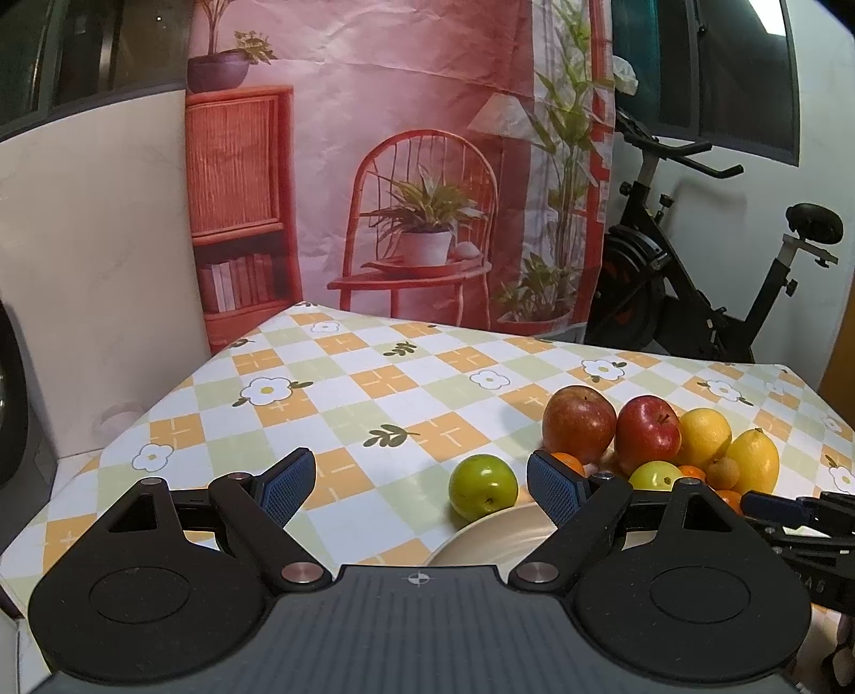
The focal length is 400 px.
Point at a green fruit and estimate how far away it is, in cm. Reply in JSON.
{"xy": [482, 485], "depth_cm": 23.4}
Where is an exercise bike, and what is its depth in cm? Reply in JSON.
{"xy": [634, 312], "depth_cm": 126.8}
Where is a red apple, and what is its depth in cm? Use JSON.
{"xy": [648, 434], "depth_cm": 26.0}
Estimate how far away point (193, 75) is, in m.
0.500
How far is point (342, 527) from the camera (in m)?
0.243
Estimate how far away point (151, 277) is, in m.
0.845
